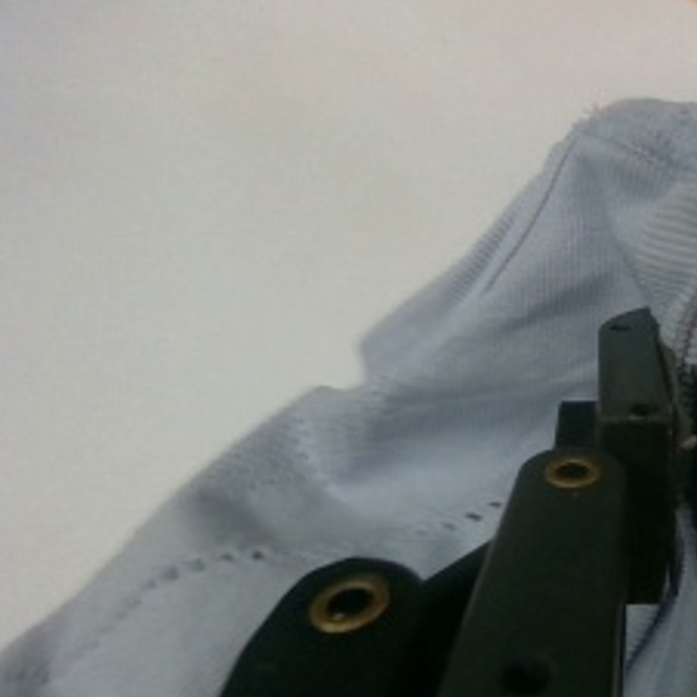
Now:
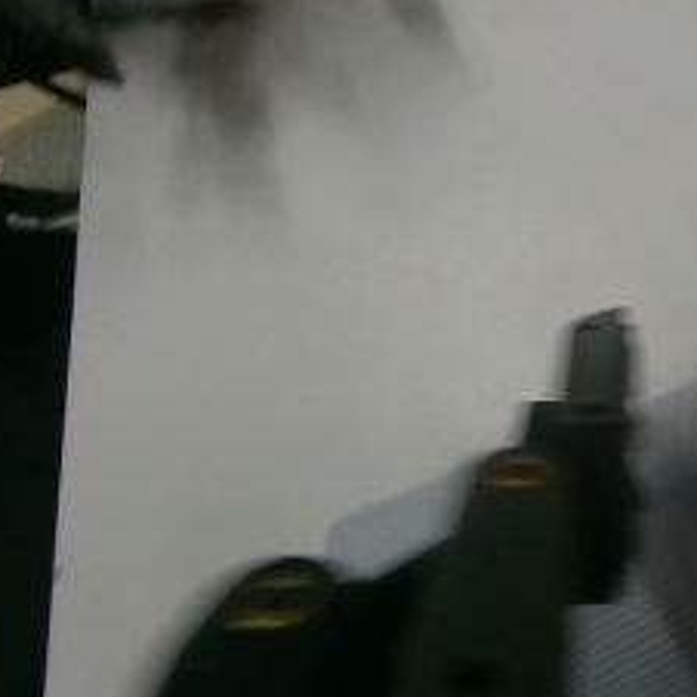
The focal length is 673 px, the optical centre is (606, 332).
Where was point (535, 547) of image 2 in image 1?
on the gripper
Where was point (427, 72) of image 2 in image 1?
out of view
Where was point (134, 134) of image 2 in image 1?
out of view
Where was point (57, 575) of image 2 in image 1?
out of view
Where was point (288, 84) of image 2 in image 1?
out of view
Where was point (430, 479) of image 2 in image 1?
out of view
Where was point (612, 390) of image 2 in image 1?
on the gripper
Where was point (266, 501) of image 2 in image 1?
out of view
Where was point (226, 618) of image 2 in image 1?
on the gripper
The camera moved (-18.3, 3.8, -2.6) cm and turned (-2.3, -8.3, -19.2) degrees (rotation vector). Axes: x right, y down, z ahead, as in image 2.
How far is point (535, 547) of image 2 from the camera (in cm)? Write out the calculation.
Same point in image 1: it moves with the camera, so can't triangulate
Estimated depth ≈ 6.0 cm
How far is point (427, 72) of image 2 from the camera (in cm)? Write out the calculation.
Same point in image 1: out of view, so can't triangulate
Estimated depth ≈ 28.4 cm
